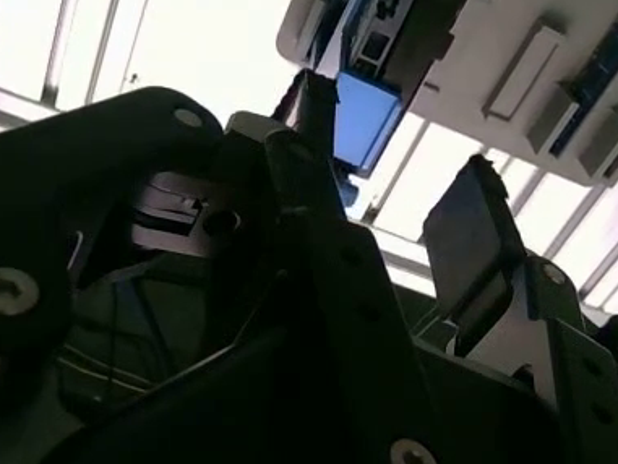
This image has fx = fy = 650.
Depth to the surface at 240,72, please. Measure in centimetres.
around 35.2 cm

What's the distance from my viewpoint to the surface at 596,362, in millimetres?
around 96 mm

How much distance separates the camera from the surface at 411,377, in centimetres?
around 7.7 cm

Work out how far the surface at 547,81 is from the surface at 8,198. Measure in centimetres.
around 31.2 cm

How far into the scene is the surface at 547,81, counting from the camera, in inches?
around 13.1 in

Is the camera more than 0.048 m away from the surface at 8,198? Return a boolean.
true

